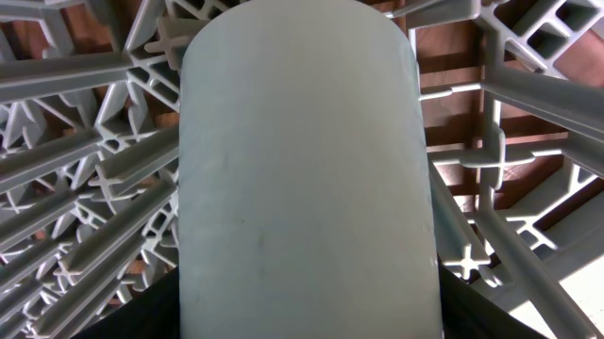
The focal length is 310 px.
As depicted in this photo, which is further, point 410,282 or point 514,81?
point 514,81

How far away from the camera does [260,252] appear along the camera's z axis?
0.064 meters

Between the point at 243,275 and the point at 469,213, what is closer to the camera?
the point at 243,275

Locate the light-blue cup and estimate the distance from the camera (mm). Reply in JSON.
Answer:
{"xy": [302, 160], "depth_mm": 67}

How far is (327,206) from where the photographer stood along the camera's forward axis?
0.215 feet

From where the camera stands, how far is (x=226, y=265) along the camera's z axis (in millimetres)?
66

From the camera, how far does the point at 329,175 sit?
67 mm

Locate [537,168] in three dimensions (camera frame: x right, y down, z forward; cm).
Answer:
(13.1, 0.0, 16.6)

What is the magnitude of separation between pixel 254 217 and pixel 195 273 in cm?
2.1

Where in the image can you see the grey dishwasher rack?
(86,160)

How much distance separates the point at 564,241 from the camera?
171mm

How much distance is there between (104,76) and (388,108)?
0.144m

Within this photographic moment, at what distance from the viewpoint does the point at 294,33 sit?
73mm

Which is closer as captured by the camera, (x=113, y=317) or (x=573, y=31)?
(x=113, y=317)

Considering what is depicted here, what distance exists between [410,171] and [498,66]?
99 millimetres

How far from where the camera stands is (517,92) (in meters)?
0.114

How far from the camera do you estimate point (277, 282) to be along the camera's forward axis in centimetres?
6.2

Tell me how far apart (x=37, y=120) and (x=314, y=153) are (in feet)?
0.684

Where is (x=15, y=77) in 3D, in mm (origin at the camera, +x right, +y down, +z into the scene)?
(-103, -33, 110)
